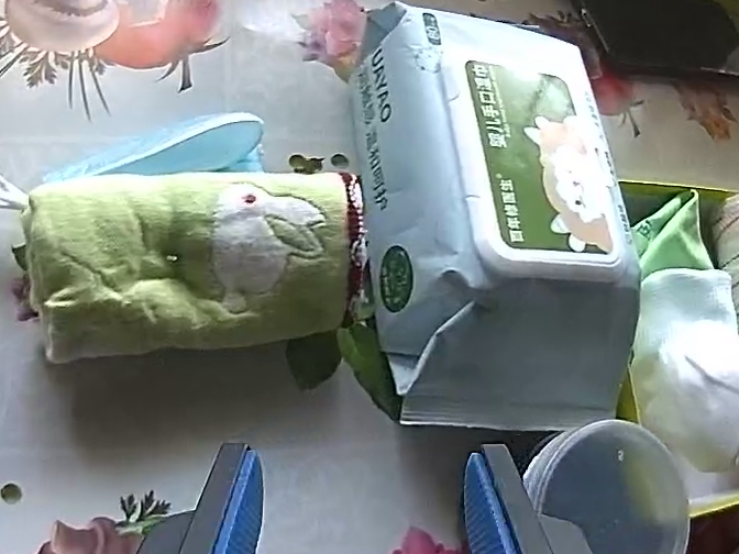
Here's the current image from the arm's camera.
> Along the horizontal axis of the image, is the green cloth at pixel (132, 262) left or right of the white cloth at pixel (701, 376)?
left
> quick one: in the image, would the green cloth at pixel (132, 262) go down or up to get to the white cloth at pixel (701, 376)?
down
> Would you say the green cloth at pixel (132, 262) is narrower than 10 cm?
Yes.
